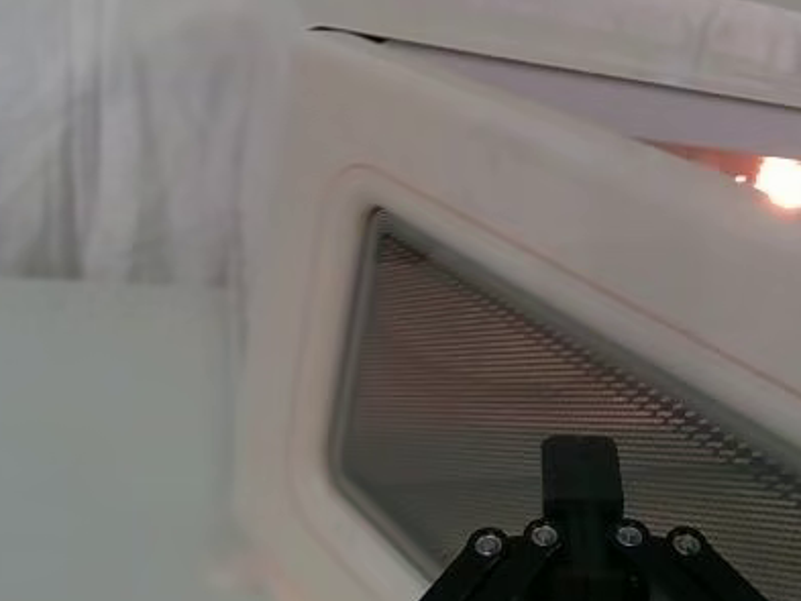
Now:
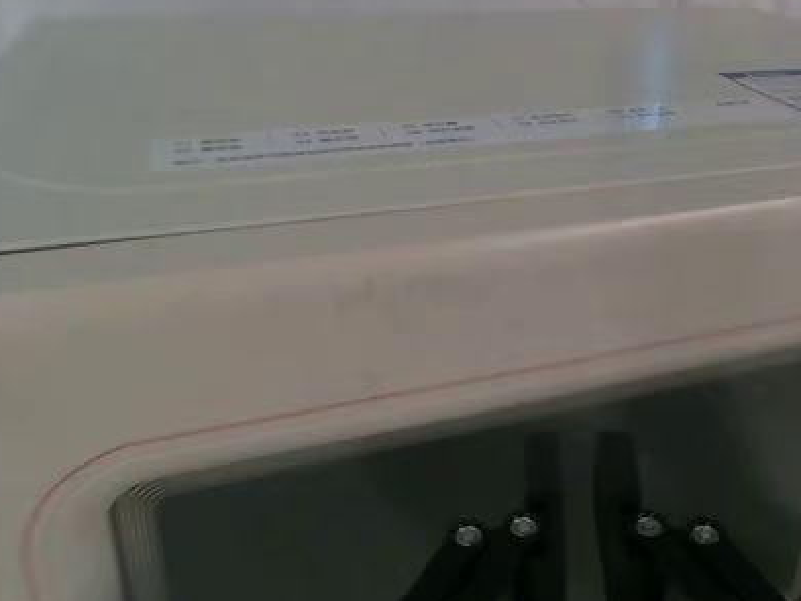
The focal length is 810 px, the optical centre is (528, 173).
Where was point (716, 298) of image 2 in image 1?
[731, 153]
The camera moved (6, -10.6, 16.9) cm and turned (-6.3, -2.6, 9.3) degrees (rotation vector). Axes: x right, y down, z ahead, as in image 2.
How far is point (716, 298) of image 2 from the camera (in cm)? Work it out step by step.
Same point in image 1: (731, 153)
Lens distortion: small
With the camera's turn undone = (731, 153) rotated by (6.3, 2.6, -9.3) degrees = (760, 26)
Shift in y = 26 - 298 = -272 px
Pixels from centre = 26 - 173 = -147 px
Depth = (focal length * move down - pixels from centre * move ahead) / shift = (810 * (-10.6) - (-147) * 16.9) / (-272) = (-8586 - (-2484.3)) / (-272) = -6101.7 / (-272) = 22.4 cm
